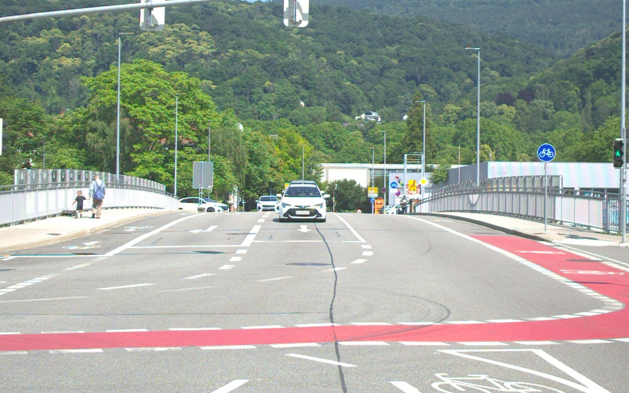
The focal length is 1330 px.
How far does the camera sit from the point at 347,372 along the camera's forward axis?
1118cm

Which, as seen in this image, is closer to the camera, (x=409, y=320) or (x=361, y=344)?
(x=361, y=344)

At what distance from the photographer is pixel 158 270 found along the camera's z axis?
25.2 metres

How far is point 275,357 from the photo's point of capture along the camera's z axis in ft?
40.0

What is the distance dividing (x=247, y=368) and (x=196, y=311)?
18.0 ft

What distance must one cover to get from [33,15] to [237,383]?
19.9 meters

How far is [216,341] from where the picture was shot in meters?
13.5

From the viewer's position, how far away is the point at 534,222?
50.3 m

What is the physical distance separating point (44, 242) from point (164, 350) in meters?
23.9

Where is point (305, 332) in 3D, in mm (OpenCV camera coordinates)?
(-96, 1465, 14337)

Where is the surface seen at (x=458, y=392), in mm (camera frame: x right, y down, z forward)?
(1102, 1495, 10191)

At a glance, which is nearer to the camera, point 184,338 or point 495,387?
point 495,387

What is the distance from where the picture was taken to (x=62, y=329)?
48.3 ft

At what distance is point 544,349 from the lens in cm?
1354

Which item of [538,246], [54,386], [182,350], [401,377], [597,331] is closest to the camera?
[54,386]

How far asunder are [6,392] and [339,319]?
6331 mm

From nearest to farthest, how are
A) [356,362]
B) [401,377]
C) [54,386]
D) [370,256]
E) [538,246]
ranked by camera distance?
[54,386] → [401,377] → [356,362] → [370,256] → [538,246]

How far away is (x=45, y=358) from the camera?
12.0 metres

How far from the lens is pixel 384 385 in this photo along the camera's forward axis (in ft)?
34.3

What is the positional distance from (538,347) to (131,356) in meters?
4.25

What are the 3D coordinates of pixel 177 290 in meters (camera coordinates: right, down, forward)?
(-2.08, 1.42, 20.05)

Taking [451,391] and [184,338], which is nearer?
[451,391]

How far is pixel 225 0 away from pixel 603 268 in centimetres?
982
